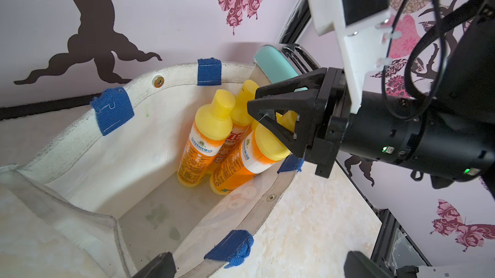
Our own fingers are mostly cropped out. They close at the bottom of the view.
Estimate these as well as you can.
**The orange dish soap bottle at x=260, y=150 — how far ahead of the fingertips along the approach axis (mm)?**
149

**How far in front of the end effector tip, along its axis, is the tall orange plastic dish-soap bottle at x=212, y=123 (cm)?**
18.8

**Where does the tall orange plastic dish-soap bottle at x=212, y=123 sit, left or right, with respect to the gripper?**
left

